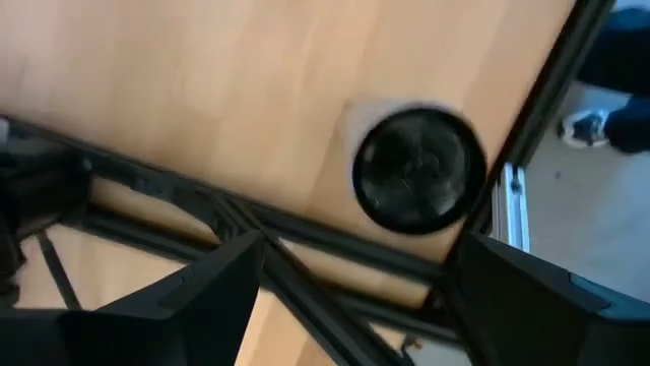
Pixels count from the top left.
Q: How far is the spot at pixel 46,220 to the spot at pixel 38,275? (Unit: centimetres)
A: 12.4 centimetres
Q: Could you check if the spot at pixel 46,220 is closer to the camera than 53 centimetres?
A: yes
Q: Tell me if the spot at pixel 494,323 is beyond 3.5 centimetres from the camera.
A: yes
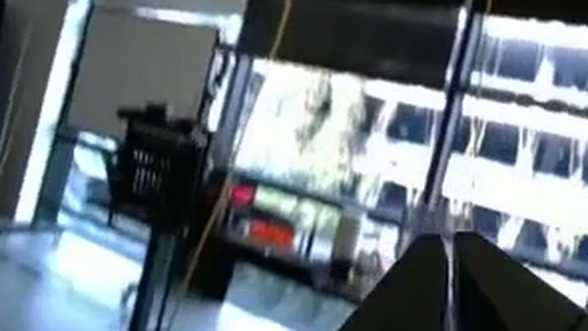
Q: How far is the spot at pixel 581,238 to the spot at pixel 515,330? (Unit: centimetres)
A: 344.8 centimetres
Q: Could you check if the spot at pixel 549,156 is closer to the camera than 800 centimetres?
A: yes
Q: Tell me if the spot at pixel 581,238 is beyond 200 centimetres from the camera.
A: yes
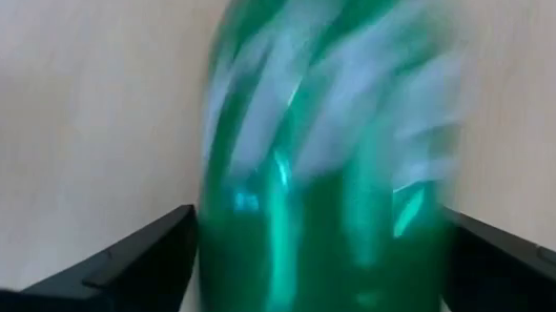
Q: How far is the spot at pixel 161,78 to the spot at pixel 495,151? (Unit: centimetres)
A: 12.5 centimetres
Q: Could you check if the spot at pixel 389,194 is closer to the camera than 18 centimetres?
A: yes
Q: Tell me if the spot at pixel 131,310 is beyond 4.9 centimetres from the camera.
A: yes
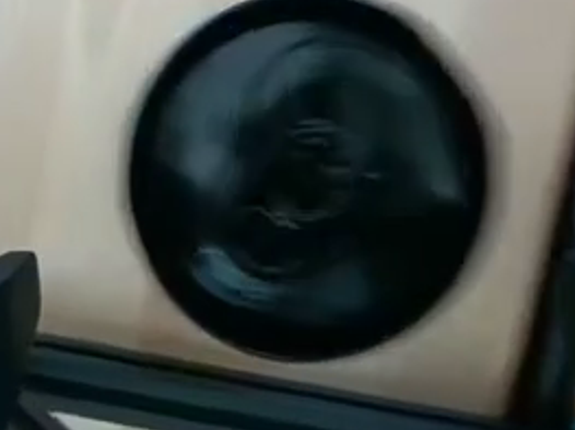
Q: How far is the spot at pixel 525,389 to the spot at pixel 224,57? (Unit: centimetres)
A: 17.5 centimetres
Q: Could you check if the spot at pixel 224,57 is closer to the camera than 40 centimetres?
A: yes
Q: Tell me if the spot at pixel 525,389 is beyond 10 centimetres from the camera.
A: yes
